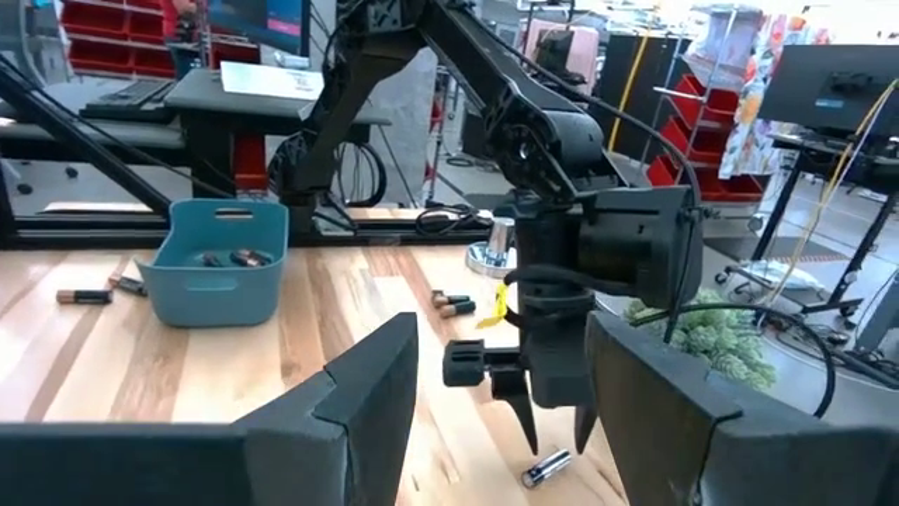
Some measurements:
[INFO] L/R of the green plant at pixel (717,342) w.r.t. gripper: Right
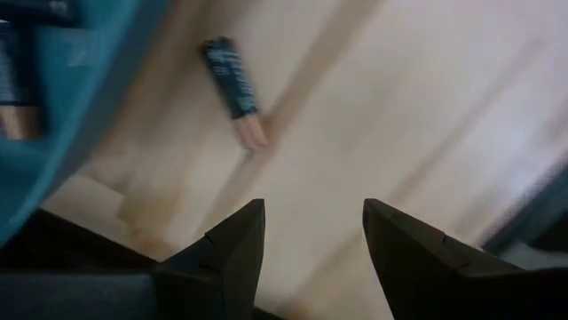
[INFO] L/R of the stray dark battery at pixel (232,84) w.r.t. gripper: Left
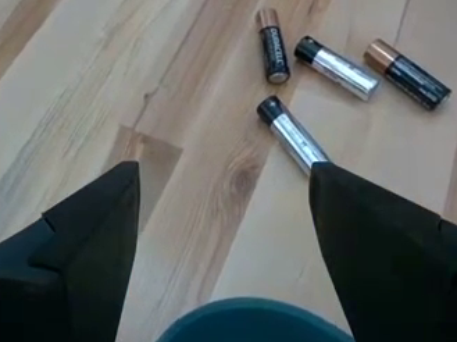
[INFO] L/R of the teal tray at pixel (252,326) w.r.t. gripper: Right
